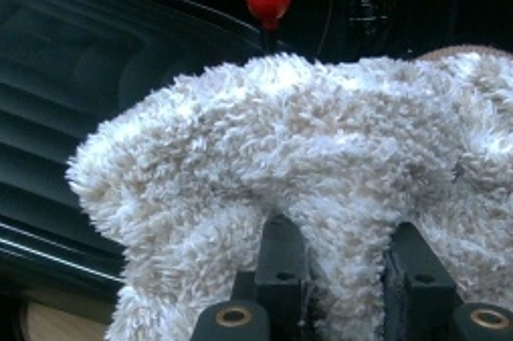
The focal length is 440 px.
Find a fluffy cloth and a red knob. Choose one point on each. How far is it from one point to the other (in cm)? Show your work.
Fluffy cloth: at (368, 144), depth ~ 9.5 cm
Red knob: at (269, 11), depth ~ 36.8 cm
Offset in the image plane ~ 16.9 cm
Depth offset = 36.8 - 9.5 = 27.3 cm
Distance = sqrt(offset in the image plane**2 + depth offset**2) = sqrt(16.9**2 + 27.3**2) = 32.1 cm
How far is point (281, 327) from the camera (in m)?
0.08
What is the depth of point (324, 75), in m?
0.10
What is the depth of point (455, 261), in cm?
11.0
